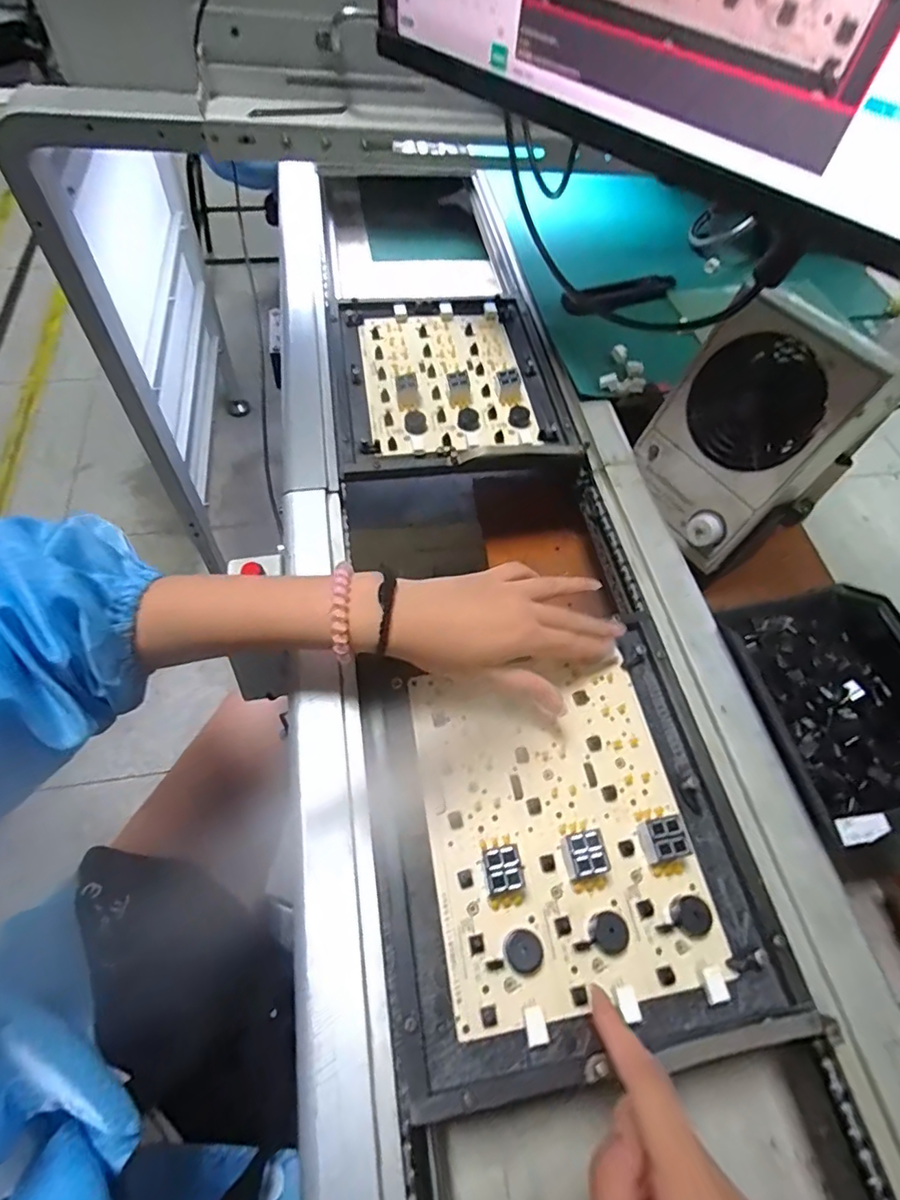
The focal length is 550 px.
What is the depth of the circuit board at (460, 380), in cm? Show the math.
Edges: (363, 383), (524, 383)
True span: about 17.1 cm
Apparent span = 524 - 363 = 161 px
Distance = focal length * true span / apparent span = 550 * 17.1 / 161 = 58.4 cm
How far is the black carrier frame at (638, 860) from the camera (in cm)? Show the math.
Edges: (622, 611), (719, 1060)
True span: about 29.5 cm
Apparent span = sqrt((719 - 622)^2 + (1060 - 611)^2) = 459 px
Distance = focal length * true span / apparent span = 550 * 29.5 / 459 = 35.3 cm
